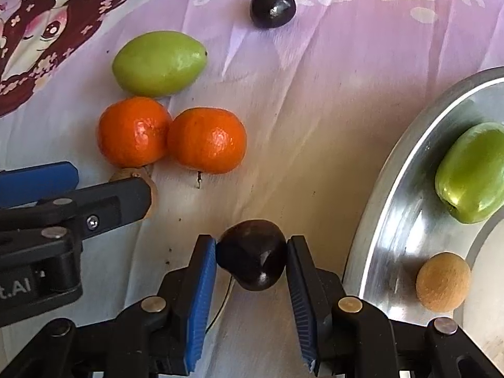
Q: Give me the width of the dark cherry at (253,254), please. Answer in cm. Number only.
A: 2.7
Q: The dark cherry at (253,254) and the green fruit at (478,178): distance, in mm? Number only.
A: 97
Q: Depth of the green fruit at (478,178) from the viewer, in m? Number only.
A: 0.106
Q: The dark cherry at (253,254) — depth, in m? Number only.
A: 0.115
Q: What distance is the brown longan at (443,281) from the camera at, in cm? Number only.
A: 10.5
